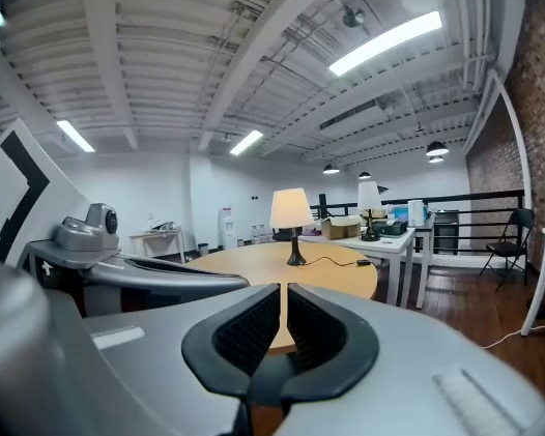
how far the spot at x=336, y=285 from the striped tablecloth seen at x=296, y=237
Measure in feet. I don't see the striped tablecloth anywhere in the frame.
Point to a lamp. x=290, y=209
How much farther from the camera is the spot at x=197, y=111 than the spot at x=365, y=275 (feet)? 6.4 feet
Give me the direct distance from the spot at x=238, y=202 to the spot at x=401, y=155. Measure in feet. 18.5 feet
